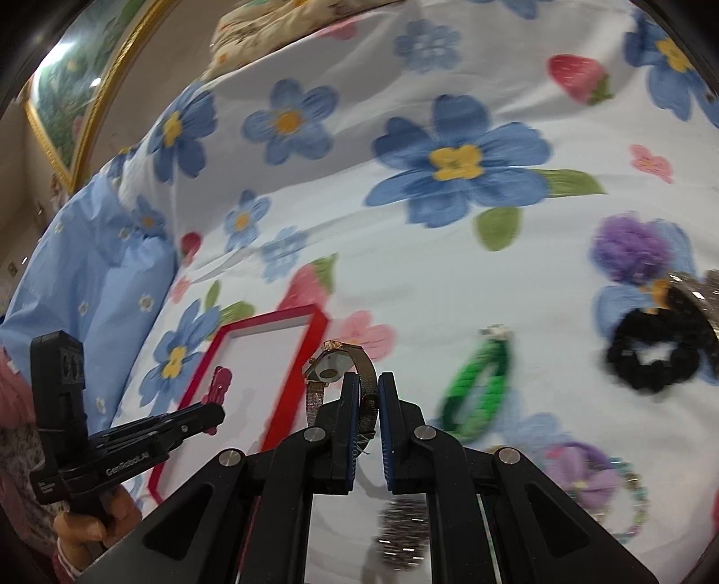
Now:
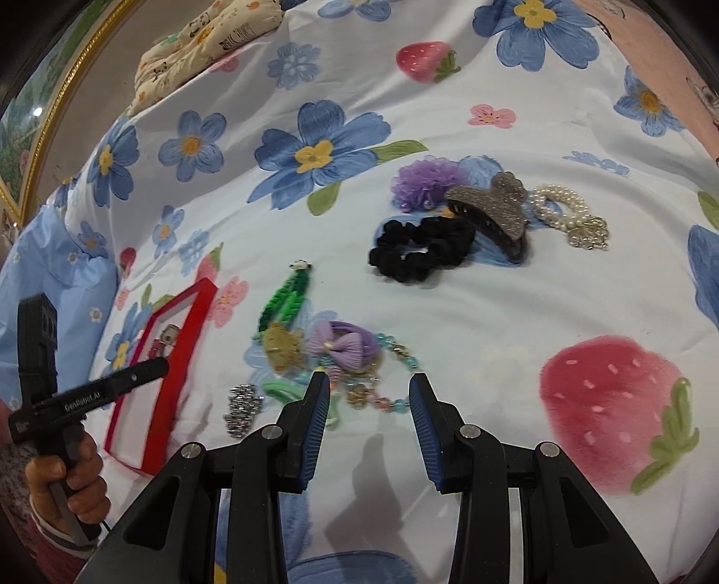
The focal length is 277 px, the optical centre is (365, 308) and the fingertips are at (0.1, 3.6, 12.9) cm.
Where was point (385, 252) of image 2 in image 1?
[626, 350]
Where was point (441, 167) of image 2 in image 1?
[649, 234]
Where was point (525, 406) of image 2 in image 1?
out of view
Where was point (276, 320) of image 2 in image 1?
[469, 416]
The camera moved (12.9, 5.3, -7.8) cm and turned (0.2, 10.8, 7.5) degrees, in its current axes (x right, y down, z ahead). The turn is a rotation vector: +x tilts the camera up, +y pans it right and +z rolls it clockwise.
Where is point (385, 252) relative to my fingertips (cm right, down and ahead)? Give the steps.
Same point in image 1: (626, 350)
Lens distortion: too large to triangulate
Estimated depth ≈ 22.4 cm
Right of the camera = (x − centre x) × depth ÷ focal length = (385 − 365) × 22.4 ÷ 277 = 1.6 cm
Down from the camera = (y − centre y) × depth ÷ focal length = (252 − 308) × 22.4 ÷ 277 = -4.5 cm
Offset = (right, down, depth) − fingertips = (1.6, -4.5, 22.4) − (0.1, 3.6, 12.9) = (1.5, -8.1, 9.5) cm
Would closing now pinch that exact spot? no
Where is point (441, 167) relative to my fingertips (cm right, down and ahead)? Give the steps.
Same point in image 1: (649, 234)
Lens distortion: too large to triangulate
Estimated depth ≈ 25.0 cm
Right of the camera ≈ 7.7 cm
Down from the camera ≈ -14.4 cm
Offset = (right, down, depth) − fingertips = (7.7, -14.4, 25.0) − (0.1, 3.6, 12.9) = (7.6, -18.0, 12.1) cm
Would closing now pinch that exact spot? no
